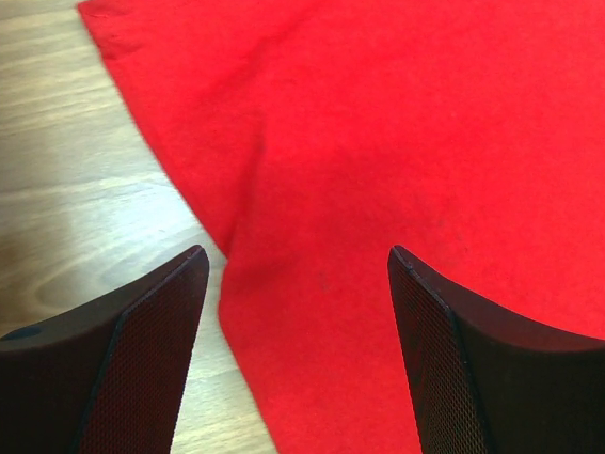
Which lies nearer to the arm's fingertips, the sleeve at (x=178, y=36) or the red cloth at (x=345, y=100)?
Go with the red cloth.
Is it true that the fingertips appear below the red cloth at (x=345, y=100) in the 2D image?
Yes.
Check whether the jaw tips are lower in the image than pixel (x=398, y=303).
No.
